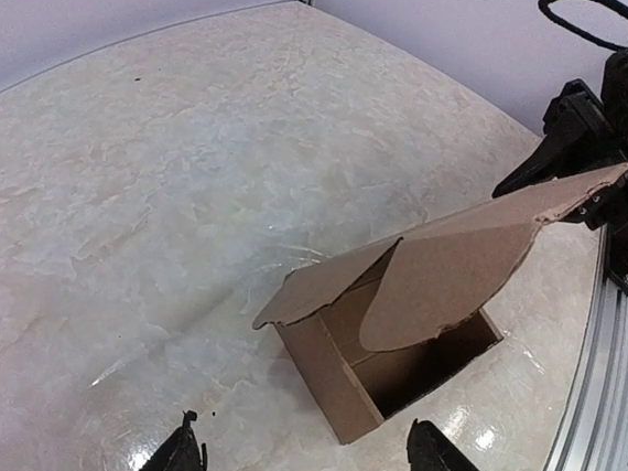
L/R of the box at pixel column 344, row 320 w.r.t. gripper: Right.
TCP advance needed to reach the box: 6 inches.
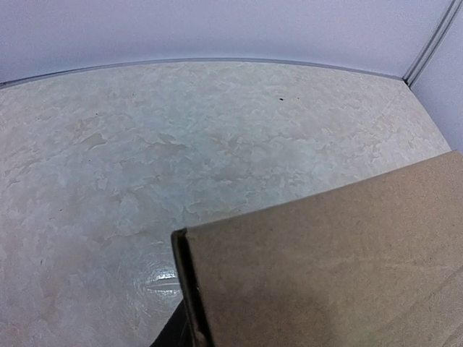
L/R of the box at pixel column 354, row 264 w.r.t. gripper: Right.
